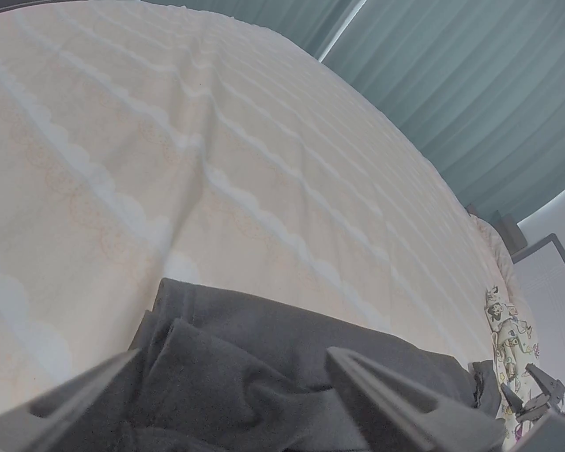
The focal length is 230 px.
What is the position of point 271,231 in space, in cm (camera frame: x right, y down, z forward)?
(-0.8, 0.4, 17.3)

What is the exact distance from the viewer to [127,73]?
0.597 feet

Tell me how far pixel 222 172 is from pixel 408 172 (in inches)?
22.71

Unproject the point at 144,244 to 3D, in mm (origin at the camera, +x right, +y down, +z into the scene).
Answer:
(-73, 9, 108)

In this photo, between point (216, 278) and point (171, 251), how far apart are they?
1.19 inches

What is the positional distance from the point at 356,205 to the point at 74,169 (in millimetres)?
280

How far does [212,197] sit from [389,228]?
0.25 meters

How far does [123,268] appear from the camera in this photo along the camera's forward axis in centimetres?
9.4

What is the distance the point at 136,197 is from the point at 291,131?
0.23m

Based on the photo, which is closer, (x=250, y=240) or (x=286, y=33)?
(x=250, y=240)

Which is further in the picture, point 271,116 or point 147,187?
point 271,116

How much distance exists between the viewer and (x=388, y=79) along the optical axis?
1258 mm

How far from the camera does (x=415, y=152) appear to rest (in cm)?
96.5

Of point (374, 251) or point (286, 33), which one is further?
point (286, 33)

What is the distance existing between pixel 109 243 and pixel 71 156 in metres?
0.07

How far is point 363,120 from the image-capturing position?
635 millimetres

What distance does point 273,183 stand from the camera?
8.13 inches

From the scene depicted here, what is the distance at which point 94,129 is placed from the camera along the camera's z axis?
0.408 ft

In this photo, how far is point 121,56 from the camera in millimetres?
197

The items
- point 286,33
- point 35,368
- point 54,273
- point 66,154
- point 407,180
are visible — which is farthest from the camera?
point 286,33

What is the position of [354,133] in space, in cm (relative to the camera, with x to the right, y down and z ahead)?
(15.8, -19.5, 47.7)

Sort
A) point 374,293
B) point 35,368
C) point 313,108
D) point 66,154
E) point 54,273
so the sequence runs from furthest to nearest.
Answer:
1. point 313,108
2. point 374,293
3. point 66,154
4. point 54,273
5. point 35,368

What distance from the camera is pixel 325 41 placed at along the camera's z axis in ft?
4.04
